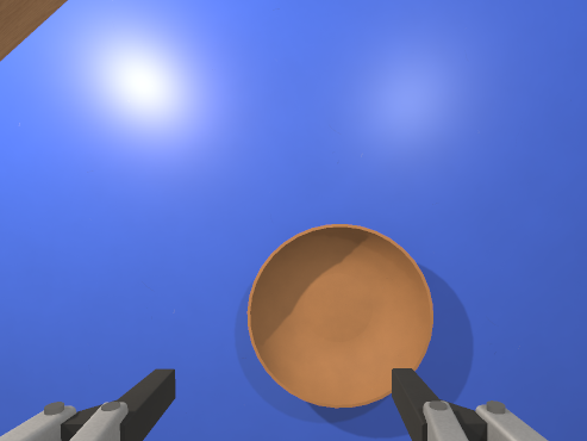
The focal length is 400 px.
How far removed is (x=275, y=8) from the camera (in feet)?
1.453

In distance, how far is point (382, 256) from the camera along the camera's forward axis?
0.411 meters

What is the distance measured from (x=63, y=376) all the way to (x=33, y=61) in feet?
1.167

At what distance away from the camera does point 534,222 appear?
0.420m

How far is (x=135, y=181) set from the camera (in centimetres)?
45.3

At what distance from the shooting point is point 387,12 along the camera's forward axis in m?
0.434

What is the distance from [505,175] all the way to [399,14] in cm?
20.7

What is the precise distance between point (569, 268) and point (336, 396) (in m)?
0.286

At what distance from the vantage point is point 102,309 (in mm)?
455

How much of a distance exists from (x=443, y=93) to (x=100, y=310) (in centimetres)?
45.0

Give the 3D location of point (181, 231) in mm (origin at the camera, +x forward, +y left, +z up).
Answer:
(449, 124, -13)

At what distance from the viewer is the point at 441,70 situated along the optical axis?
1.408 ft

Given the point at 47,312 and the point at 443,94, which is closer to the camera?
the point at 443,94

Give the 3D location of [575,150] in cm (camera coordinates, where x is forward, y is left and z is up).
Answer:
(41.8, -30.2, 7.4)

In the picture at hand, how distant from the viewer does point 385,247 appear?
40.0 centimetres
